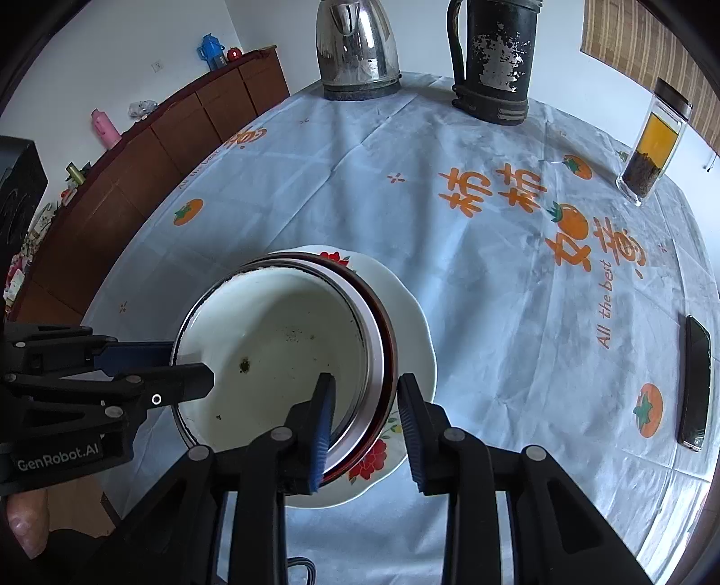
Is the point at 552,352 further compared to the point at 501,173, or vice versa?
the point at 501,173

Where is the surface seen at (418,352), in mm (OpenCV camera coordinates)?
(33, 25, 159)

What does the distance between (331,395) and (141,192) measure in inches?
78.99

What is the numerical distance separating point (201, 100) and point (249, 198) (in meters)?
1.857

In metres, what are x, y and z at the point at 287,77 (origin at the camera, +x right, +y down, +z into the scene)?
(-0.642, -1.976, 1.667)

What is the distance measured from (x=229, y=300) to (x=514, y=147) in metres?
0.400

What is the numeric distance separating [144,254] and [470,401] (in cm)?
43.9

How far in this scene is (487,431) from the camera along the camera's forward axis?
0.550 feet

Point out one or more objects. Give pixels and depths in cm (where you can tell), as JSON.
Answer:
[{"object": "steel kettle", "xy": [356, 50]}, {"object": "glass jar", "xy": [653, 140]}, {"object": "table", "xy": [495, 293], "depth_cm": 21.2}, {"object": "white scalloped plate", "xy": [414, 315], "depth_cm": 16.8}, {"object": "white enamel bowl", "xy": [279, 342], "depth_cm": 16.5}, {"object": "dark worn jug", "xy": [495, 59]}]

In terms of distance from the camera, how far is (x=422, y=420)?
8.4cm

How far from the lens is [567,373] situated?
174 mm

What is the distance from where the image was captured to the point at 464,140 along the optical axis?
0.311 meters

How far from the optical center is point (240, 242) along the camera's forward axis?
27.5 cm

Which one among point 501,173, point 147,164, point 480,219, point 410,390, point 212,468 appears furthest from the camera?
point 147,164

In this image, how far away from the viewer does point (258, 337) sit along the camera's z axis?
163mm

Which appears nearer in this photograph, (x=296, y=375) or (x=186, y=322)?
(x=186, y=322)

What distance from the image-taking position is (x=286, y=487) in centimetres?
6.3

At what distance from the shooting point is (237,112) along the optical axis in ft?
5.089
